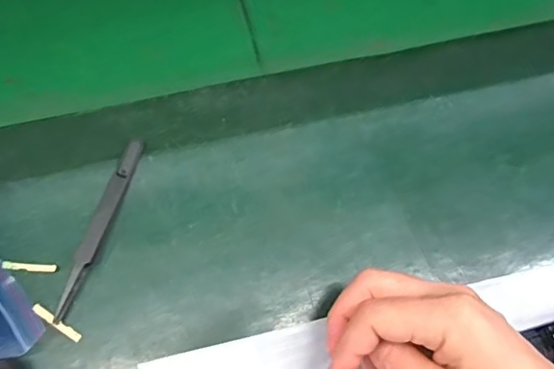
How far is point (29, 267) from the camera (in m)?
0.289
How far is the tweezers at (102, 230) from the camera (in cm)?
29.8
